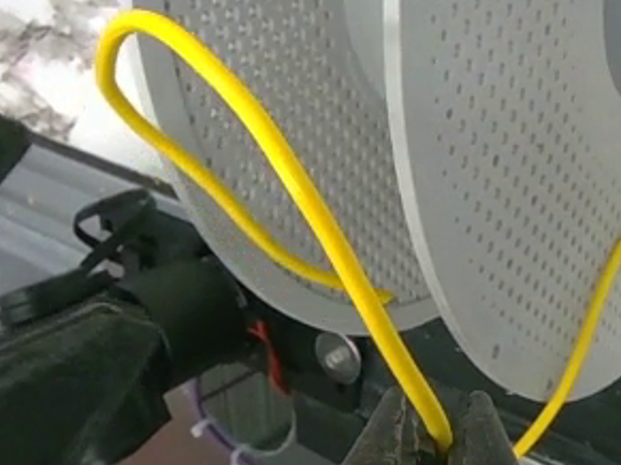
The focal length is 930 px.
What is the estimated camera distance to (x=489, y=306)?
174 millimetres

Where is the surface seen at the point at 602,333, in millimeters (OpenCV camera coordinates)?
(71, 24, 215)

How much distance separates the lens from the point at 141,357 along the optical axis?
163mm

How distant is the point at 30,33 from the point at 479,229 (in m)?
0.470

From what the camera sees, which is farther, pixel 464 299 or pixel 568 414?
pixel 568 414

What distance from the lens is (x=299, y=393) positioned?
1.705 ft

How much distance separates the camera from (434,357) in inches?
17.32

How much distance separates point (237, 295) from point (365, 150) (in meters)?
0.287

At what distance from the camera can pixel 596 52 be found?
0.623 ft

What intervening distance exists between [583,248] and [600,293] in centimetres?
1.4

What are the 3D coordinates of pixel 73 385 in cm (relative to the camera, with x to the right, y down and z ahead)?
(-3.7, 2.5, 15.6)

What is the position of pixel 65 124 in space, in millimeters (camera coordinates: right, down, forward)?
(-142, -63, 592)

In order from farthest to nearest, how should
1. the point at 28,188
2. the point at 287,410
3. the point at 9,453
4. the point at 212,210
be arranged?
the point at 28,188 > the point at 287,410 > the point at 212,210 > the point at 9,453

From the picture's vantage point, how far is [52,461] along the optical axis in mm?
163

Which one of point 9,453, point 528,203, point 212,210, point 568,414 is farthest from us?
point 568,414

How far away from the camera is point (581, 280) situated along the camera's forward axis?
0.202 meters

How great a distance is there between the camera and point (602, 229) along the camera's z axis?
0.205 m

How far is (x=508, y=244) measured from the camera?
0.175 meters

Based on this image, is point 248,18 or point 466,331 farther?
point 248,18

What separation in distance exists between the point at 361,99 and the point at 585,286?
6.9cm

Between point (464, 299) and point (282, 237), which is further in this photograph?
point (282, 237)

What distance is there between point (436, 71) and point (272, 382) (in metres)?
0.400

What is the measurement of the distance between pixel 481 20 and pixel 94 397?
90 millimetres
